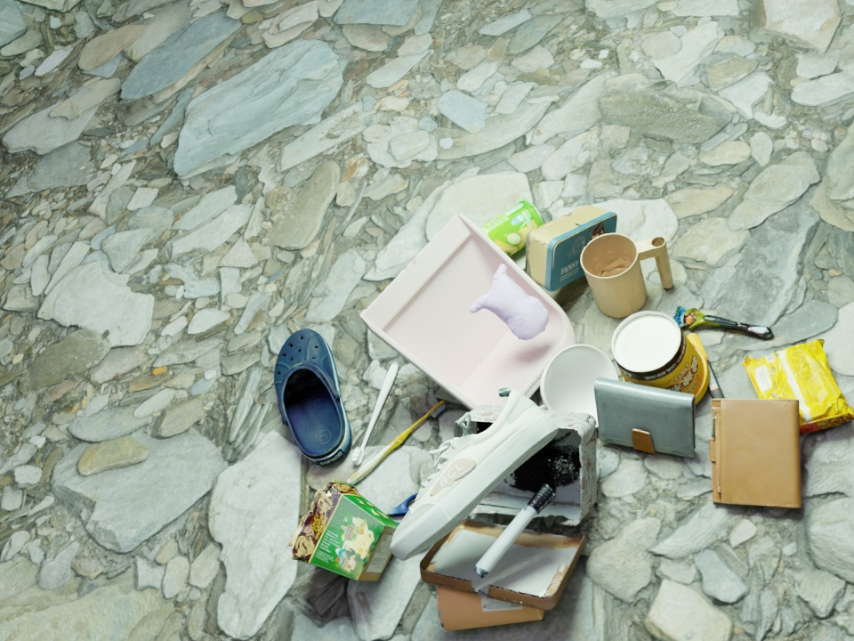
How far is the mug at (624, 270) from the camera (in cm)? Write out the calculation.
Edges: (584, 275), (672, 275)
Actual size ≈ 13.0 cm
Size in the image = 672 - 584 = 88 px
Focal length ≈ 820 px
Depth = focal length * actual size / size in the image = 820 * 13.0 / 88 = 121.1 cm
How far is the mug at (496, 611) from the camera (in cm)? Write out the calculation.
Edges: (436, 598), (542, 619)
Actual size ≈ 13.3 cm
Size in the image = sqrt((542 - 436)^2 + (619 - 598)^2) = 108 px
Depth = focal length * actual size / size in the image = 820 * 13.3 / 108 = 101.0 cm
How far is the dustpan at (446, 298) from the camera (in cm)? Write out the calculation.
Edges: (408, 265), (537, 389)
Actual size ≈ 25.8 cm
Size in the image = sqrt((537 - 408)^2 + (389 - 265)^2) = 179 px
Depth = focal length * actual size / size in the image = 820 * 25.8 / 179 = 118.2 cm
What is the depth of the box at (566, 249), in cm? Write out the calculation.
Edges: (525, 269), (617, 216)
Actual size ≈ 16.1 cm
Size in the image = sqrt((617 - 525)^2 + (269 - 216)^2) = 106 px
Depth = focal length * actual size / size in the image = 820 * 16.1 / 106 = 124.5 cm
